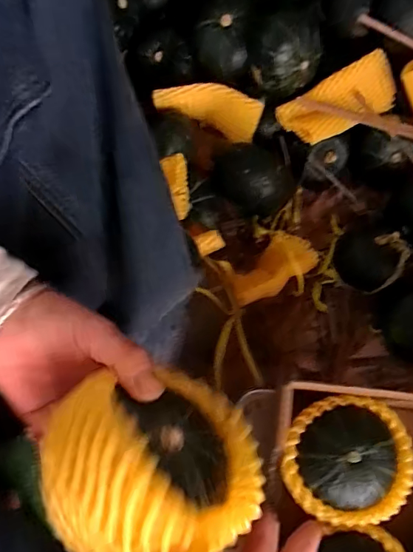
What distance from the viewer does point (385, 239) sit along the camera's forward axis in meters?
0.543

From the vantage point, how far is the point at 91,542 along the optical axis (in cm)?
21.1

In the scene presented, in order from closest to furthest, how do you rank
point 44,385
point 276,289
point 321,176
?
point 44,385 < point 276,289 < point 321,176

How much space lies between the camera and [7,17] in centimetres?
30.2

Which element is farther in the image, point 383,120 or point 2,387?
point 383,120

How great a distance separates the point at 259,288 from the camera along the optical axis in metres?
0.513

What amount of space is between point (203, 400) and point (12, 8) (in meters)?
0.264

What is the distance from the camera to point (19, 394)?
286 millimetres

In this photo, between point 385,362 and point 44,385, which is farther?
point 385,362

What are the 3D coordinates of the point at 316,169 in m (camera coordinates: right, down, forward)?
(0.137, -0.128, 0.578)

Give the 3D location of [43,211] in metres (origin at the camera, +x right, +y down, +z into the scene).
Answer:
(-0.121, -0.046, 0.356)

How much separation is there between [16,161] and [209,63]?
365 mm

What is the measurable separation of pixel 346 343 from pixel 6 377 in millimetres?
399

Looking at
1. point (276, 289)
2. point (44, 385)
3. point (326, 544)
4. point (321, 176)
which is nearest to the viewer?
point (44, 385)

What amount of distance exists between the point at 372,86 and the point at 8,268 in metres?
0.485

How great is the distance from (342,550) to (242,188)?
0.393 m

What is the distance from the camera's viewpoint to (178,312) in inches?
18.89

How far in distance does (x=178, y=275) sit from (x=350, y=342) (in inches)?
9.75

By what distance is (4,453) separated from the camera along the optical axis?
0.373 meters

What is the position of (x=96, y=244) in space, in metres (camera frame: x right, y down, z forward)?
(-0.090, -0.024, 0.391)

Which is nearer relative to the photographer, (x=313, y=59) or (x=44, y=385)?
(x=44, y=385)

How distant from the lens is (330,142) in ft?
1.904

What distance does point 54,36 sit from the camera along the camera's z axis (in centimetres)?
32.6
